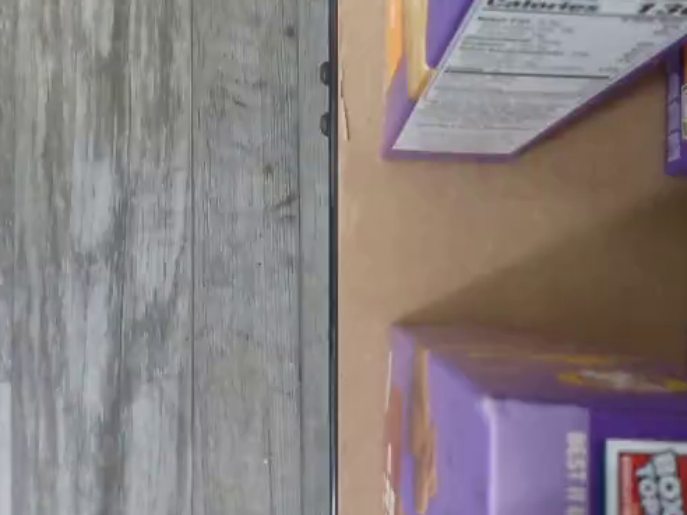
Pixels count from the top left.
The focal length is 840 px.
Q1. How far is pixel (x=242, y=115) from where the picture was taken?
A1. 37.5 cm.

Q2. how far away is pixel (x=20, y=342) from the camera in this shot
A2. 36.8 cm.

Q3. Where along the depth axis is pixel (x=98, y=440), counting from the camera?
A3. 36.8 cm.

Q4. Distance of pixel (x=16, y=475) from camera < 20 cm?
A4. No.

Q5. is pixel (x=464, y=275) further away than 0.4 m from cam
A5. No.

